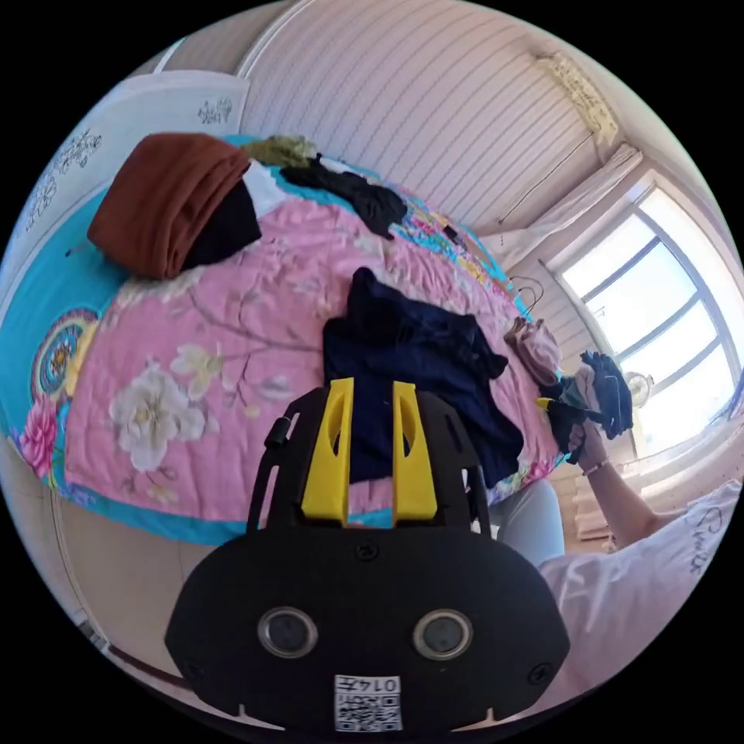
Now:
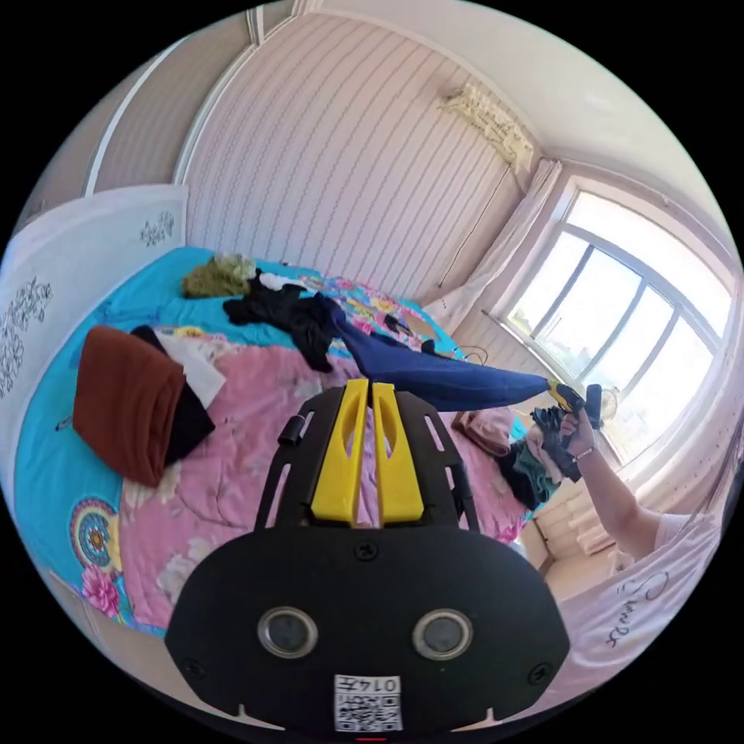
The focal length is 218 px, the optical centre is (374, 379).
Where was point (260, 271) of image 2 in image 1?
[320, 155]
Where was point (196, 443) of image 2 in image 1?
[230, 253]
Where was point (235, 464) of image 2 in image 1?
[275, 279]
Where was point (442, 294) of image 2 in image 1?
[501, 230]
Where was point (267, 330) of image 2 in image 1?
[327, 195]
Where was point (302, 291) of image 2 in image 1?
[363, 179]
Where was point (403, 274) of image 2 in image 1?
[465, 199]
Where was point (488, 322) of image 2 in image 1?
[543, 272]
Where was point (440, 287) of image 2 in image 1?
[501, 224]
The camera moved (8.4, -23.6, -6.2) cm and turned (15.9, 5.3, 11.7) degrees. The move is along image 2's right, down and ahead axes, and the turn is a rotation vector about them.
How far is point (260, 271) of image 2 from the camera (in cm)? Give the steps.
In image 1: (320, 155)
Lens distortion: too large to triangulate
Estimated depth ≈ 111.7 cm
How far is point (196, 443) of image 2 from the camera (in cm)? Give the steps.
In image 1: (230, 253)
Lens distortion: too large to triangulate
Estimated depth ≈ 38.9 cm
